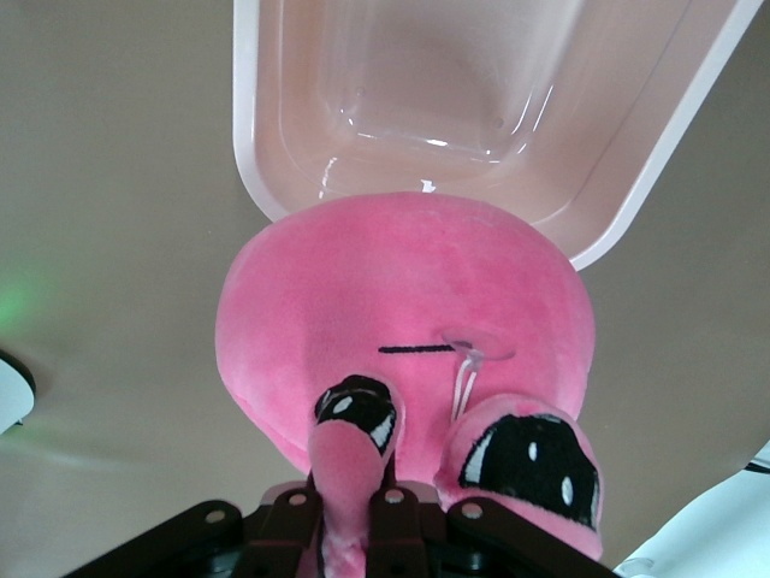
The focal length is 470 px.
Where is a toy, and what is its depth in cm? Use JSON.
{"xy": [415, 325], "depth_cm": 17.8}
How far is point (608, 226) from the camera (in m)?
0.269
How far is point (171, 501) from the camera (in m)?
0.739
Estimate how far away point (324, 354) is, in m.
0.178
